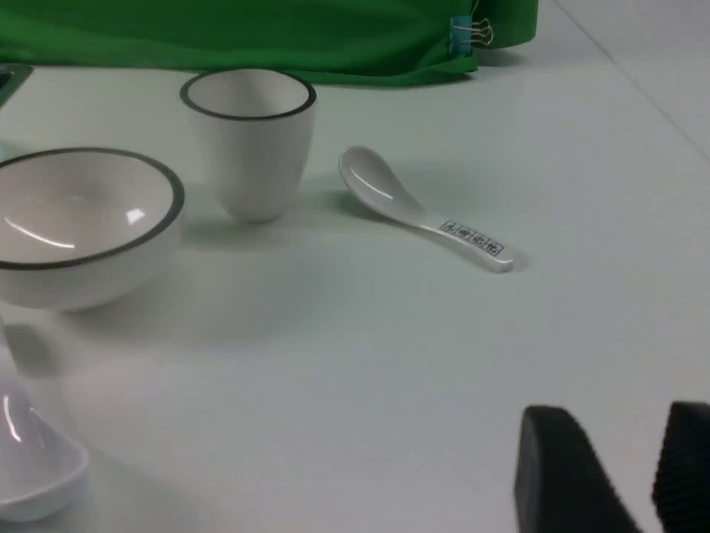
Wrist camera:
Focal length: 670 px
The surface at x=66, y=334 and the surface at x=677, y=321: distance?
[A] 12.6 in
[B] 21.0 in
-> A
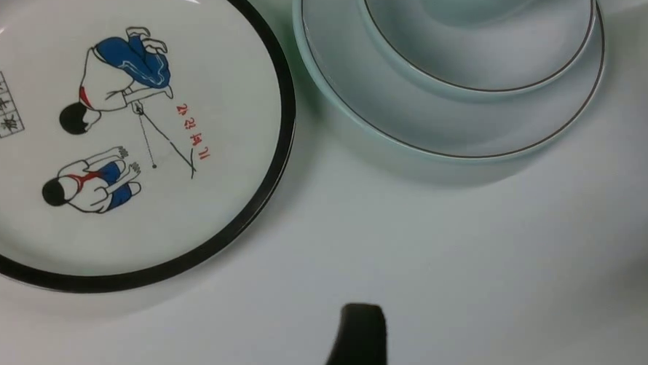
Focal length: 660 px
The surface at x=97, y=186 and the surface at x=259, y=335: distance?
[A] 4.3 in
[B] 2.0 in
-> A
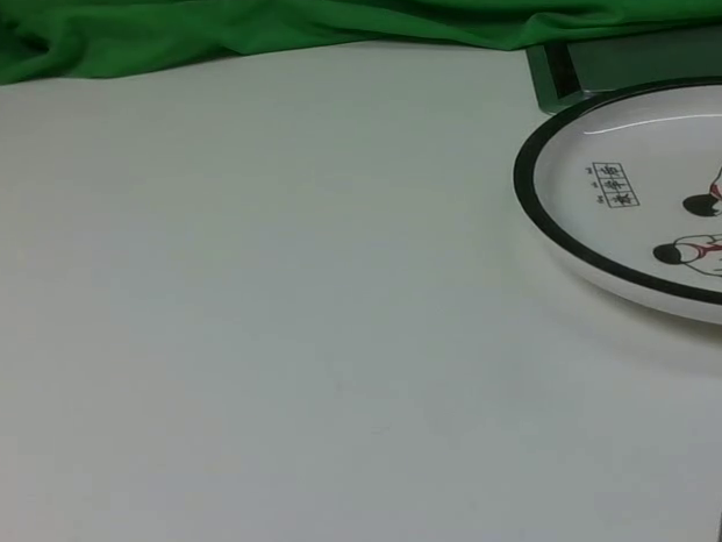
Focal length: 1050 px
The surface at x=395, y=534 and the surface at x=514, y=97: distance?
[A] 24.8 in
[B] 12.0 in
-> B
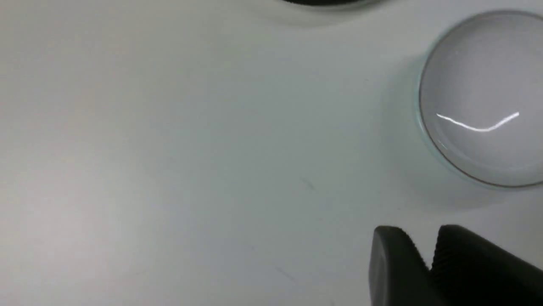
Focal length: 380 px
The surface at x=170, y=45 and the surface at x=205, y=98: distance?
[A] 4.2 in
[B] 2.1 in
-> B
